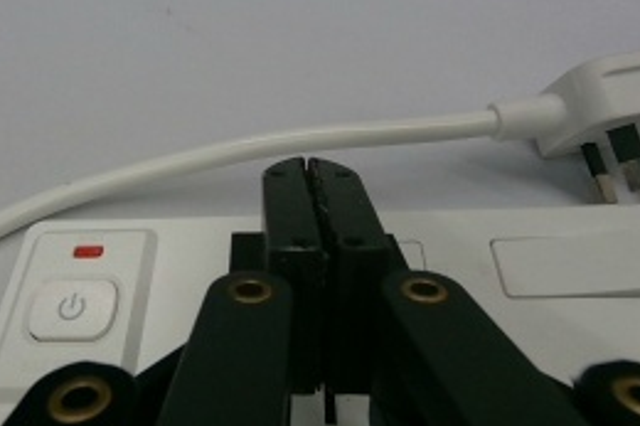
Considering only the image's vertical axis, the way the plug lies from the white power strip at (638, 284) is up.
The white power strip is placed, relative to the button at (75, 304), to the right in this shot.
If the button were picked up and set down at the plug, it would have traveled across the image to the right.
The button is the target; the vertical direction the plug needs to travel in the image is down.
